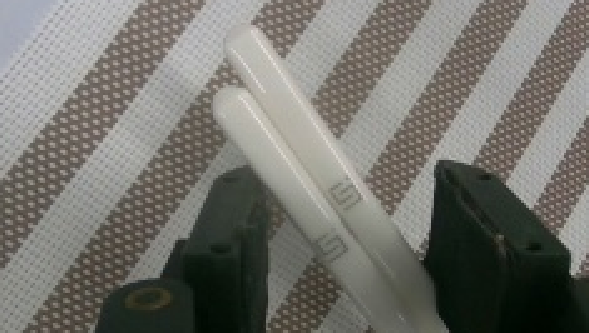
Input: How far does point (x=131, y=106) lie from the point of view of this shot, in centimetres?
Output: About 12.5 centimetres.
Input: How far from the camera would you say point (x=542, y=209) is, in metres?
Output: About 0.151 metres.
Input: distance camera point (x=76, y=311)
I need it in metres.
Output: About 0.122 metres.
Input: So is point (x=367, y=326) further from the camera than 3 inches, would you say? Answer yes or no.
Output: Yes.
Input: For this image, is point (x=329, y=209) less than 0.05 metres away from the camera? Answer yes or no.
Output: No.
